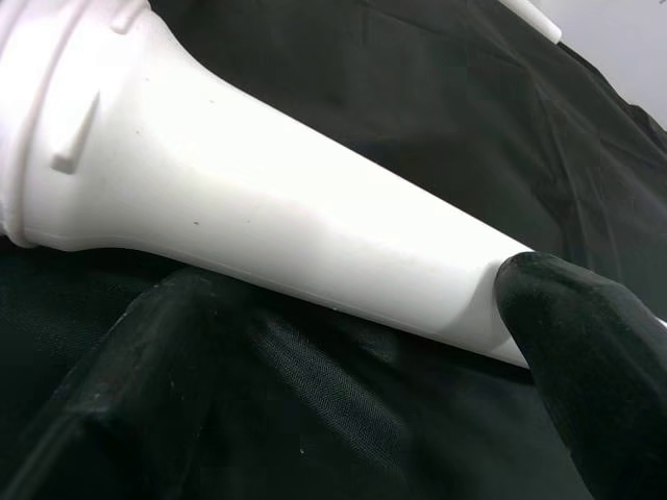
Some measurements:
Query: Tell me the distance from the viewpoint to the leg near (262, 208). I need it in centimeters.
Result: Approximately 8.0cm.
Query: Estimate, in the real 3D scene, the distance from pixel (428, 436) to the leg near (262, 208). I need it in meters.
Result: Approximately 0.073m.
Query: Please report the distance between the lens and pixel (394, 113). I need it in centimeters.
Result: Approximately 17.0cm.
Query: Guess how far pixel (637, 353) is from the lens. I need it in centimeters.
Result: Approximately 6.0cm.
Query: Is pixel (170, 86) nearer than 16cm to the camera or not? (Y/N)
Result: Y.
